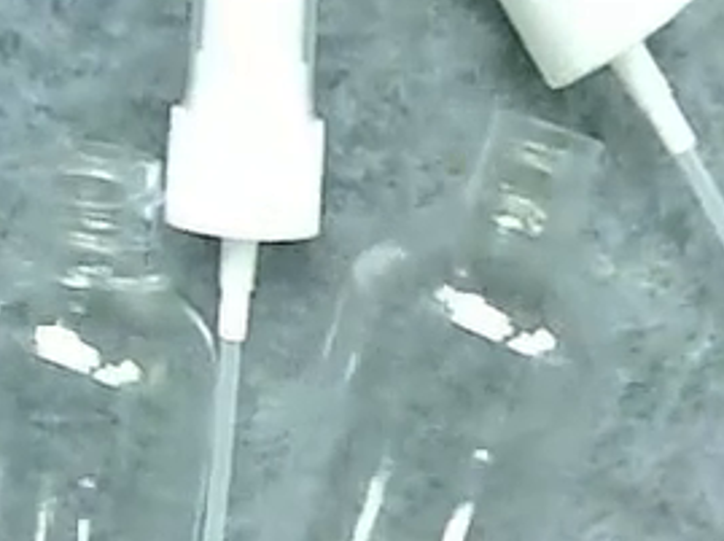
### Does the spot at <440, 41> lie beyond 0.4m of the camera?
No

### What's the camera depth reading for the open bottle near <76, 445> (m)?
0.20m.

### Depth reading at the spot at <709, 68> (m)?
The spot at <709, 68> sits about 0.18m away.

### The spot at <305, 90> is how far from the camera (m)?
About 0.18m.

### From the viewpoint of this shot, is the spot at <324, 79> under 0.4m away?
Yes

